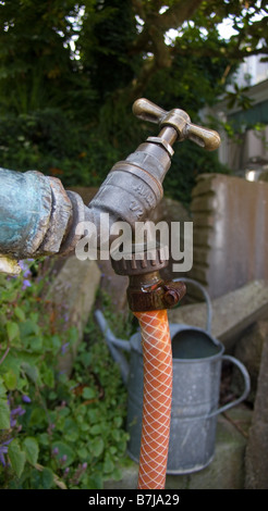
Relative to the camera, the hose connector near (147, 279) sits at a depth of 37.0 centimeters.
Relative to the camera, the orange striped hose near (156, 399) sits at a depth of 37.3 centimeters.
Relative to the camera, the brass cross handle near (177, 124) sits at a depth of 36.9 centimeters.
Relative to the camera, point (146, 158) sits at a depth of 35.2 centimeters.
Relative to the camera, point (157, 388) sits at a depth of 37.3 centimeters.
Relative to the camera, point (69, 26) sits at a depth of 39.7 centimeters.
